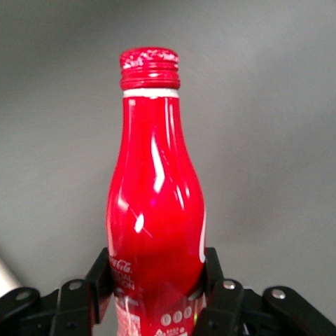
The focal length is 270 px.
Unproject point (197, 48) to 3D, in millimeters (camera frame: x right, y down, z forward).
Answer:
(32, -132, 296)

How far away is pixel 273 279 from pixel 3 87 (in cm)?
38.4

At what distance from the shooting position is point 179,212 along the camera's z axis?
11.4 centimetres

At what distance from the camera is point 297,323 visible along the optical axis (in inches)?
3.25

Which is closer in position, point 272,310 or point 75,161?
point 272,310

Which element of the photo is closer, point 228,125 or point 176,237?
point 176,237

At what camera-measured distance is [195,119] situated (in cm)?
30.4

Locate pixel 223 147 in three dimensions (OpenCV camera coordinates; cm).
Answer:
(6.4, -2.3, 30.8)

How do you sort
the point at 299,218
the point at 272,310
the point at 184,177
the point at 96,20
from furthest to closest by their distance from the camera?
the point at 299,218
the point at 96,20
the point at 184,177
the point at 272,310

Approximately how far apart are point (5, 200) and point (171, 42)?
0.847ft

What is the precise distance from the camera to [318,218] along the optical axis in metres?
0.320

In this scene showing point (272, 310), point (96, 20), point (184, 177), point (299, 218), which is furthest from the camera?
point (299, 218)

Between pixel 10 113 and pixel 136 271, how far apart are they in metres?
0.266

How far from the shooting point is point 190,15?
29.2 centimetres

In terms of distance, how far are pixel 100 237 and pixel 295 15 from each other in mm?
334

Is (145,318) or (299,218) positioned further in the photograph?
(299,218)

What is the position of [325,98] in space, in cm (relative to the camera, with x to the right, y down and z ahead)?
(18.1, -7.9, 30.5)

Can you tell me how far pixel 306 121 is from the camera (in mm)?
308

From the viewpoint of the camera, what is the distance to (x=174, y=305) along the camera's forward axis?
123mm

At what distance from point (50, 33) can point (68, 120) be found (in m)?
0.094

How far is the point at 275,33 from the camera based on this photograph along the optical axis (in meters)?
0.296

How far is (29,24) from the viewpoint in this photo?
0.952 ft

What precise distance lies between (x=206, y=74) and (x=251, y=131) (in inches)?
3.21
